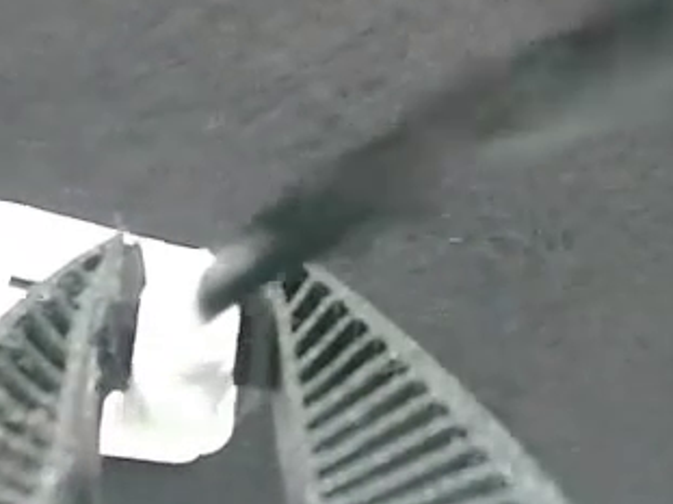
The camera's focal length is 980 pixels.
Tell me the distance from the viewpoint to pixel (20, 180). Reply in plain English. Around 14.5cm.
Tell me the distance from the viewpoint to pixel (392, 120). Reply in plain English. Around 15.9cm.
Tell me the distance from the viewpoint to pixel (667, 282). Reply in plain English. Around 16.5cm.
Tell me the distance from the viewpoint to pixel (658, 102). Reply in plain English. Around 16.9cm.
